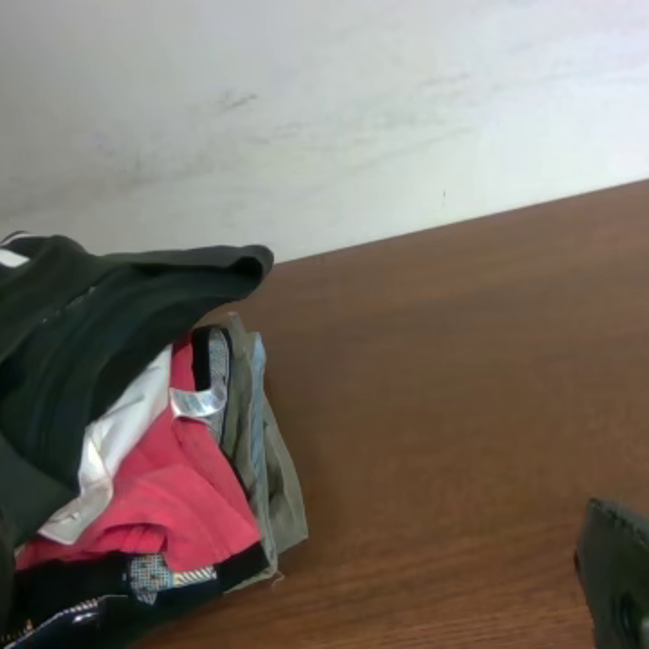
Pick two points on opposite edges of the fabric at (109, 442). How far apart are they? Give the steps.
Physical span ≈ 2.1 cm
Edges: (86, 429), (127, 453)
Span in pixels = √((127 - 86)² + (453 - 429)²) = 48 px
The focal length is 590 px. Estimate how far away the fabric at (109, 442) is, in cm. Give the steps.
Distance from the camera = focal length × physical span / span in pixels = 590 × 2.1 / 48 = 25.8 cm
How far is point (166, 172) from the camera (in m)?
0.588
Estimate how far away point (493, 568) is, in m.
0.273
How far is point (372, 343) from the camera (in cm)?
46.1
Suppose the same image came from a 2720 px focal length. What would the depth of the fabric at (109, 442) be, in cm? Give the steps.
Distance from the camera = focal length × physical span / span in pixels = 2720 × 2.1 / 48 = 119.0 cm
